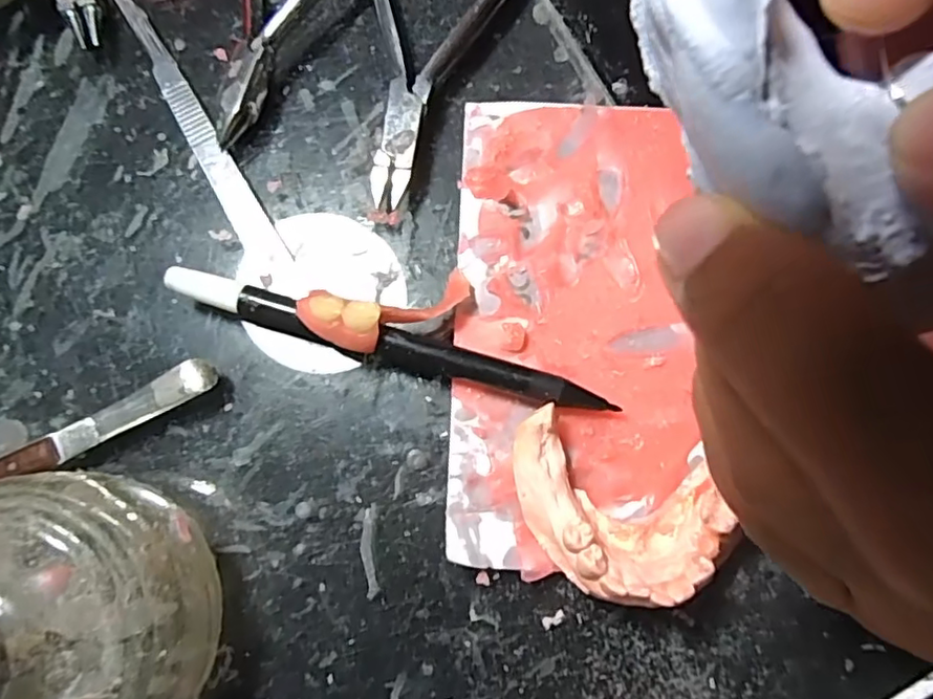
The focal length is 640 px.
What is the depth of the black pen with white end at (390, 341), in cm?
18.7
